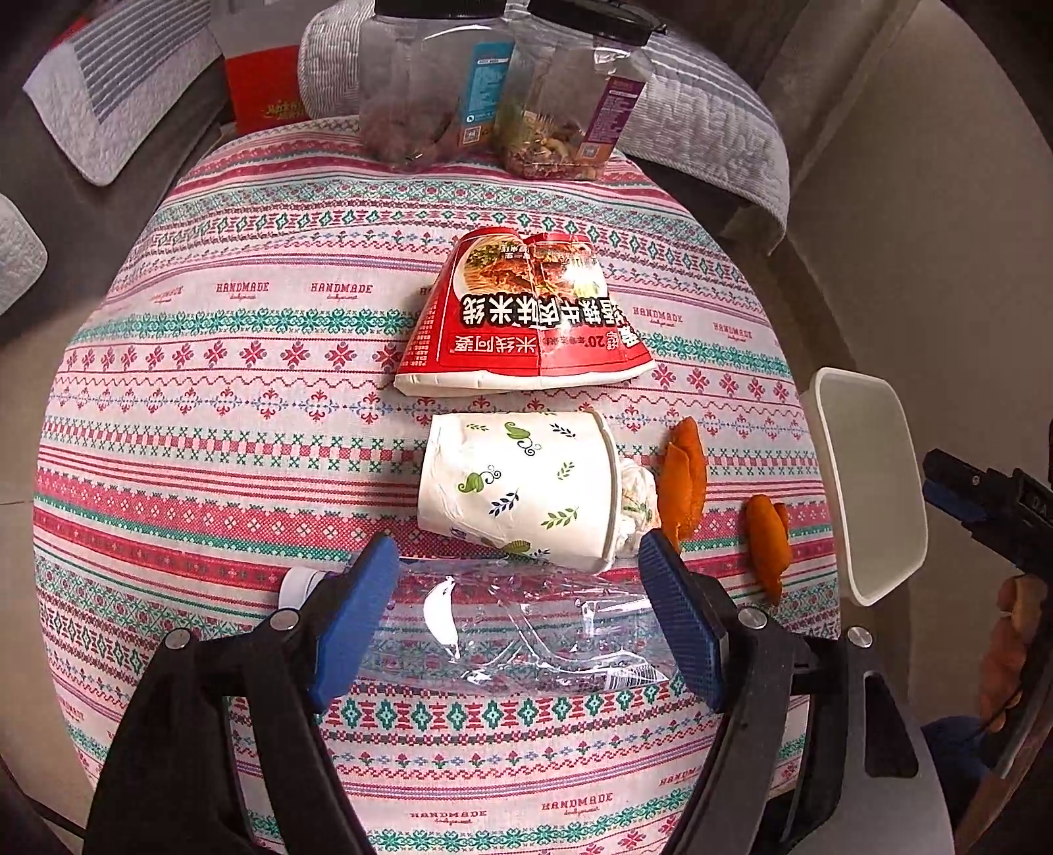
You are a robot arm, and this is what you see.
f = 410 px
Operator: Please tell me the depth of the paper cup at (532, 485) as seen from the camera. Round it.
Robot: It's about 16 centimeters away.
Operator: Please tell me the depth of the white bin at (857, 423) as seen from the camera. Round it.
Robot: It's about 39 centimeters away.
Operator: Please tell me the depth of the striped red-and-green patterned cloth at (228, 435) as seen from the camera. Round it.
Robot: It's about 18 centimeters away.
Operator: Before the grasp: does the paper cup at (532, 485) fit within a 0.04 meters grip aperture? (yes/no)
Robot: no
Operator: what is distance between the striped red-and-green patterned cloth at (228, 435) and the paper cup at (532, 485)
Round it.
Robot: Best guess: 17 centimeters.
